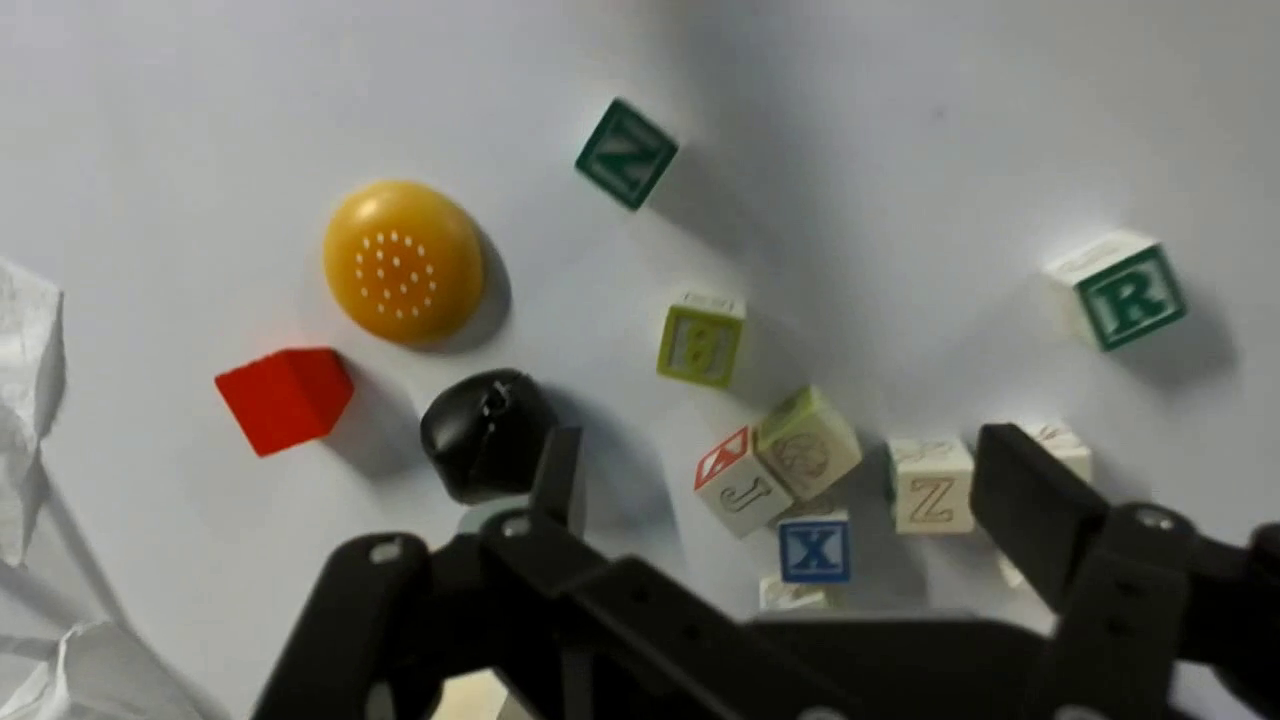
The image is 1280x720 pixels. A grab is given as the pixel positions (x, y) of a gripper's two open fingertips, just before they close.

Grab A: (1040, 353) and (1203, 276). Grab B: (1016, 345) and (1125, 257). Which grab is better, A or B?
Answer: A

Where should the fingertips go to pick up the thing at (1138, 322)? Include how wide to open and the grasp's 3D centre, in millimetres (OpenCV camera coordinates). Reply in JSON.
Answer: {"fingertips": [[1035, 318], [1177, 249]], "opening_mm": 53, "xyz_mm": [176, -30, 281]}

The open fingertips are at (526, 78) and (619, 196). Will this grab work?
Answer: No

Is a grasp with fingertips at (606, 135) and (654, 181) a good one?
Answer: No

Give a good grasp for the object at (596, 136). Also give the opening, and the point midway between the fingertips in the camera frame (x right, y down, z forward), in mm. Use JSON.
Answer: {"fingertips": [[583, 110], [688, 191]], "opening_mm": 52, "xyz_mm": [-4, -84, 289]}

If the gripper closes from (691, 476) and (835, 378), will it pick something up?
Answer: Yes

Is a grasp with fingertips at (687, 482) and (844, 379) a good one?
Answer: Yes

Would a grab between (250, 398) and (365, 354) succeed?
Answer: Yes

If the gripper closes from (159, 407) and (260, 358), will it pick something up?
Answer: No

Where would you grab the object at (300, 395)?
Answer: [[302, 449], [318, 306]]

